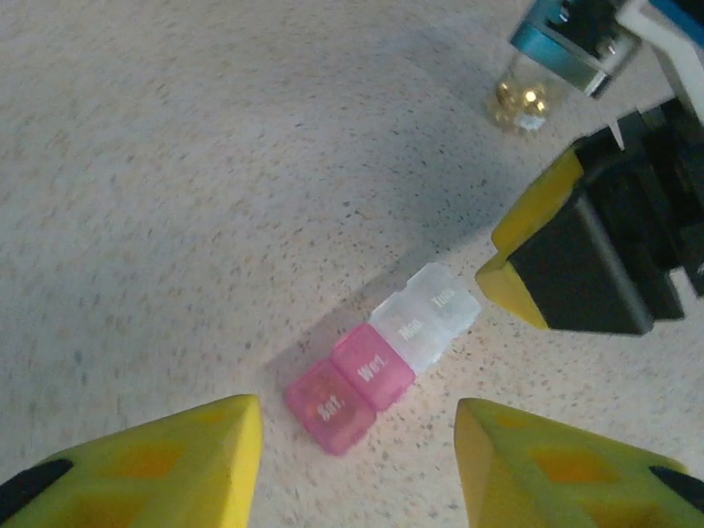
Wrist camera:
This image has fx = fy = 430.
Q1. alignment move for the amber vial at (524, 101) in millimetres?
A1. right 122; up 36

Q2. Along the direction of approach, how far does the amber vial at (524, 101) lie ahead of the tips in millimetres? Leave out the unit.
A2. 273

